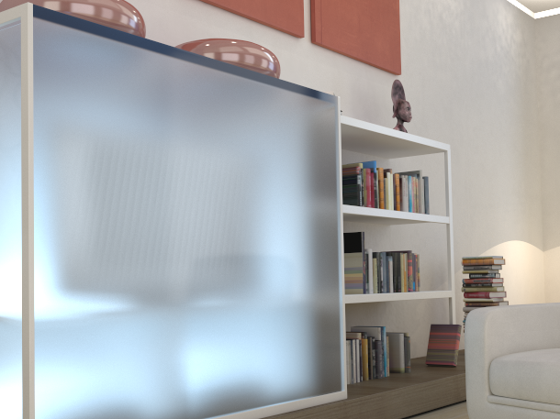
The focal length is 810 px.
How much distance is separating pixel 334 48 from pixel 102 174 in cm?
261

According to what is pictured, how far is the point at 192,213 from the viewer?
2.98 metres

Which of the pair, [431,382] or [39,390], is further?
[431,382]

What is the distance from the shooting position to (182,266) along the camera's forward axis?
9.59 feet

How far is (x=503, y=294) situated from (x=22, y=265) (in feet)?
13.3

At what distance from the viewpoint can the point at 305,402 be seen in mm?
3429

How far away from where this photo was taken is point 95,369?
2.59 metres

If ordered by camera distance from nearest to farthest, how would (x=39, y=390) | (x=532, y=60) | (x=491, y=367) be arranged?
(x=39, y=390), (x=491, y=367), (x=532, y=60)

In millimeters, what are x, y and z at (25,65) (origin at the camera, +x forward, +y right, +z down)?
(2493, -764, -432)

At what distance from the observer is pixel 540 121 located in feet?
25.3

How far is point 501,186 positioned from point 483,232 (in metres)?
0.57

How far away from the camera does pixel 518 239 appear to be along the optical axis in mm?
7135

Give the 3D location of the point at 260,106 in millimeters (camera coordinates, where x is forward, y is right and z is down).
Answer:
(3338, -79, -418)

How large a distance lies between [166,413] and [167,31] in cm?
191

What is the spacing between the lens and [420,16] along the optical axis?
596 cm

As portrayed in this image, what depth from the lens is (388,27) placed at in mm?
5502

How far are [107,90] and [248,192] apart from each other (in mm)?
756

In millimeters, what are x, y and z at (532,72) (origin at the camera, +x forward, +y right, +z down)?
(7674, 2391, -1292)

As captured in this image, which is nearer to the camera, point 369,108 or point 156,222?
point 156,222

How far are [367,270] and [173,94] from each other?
186 centimetres

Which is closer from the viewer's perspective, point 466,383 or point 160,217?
point 160,217

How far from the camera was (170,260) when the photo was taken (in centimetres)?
288

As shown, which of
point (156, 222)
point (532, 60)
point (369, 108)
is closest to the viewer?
point (156, 222)
